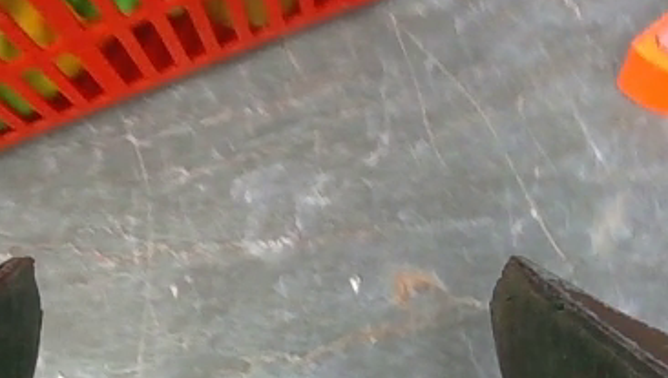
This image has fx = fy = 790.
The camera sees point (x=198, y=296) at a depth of 31.3 cm.
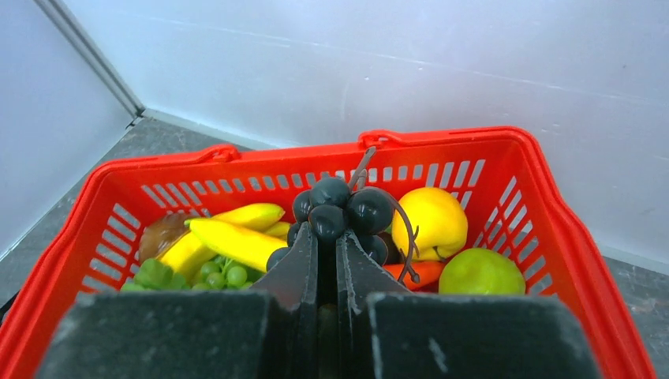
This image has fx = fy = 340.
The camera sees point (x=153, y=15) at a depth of 54.2 cm.
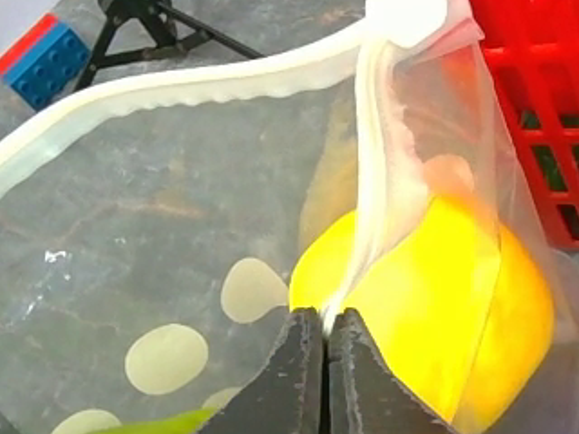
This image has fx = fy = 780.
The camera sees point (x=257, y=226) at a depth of 23.5 cm.
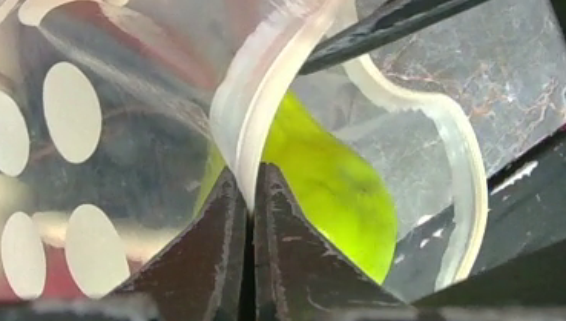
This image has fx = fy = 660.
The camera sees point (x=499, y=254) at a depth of 45.1 cm.
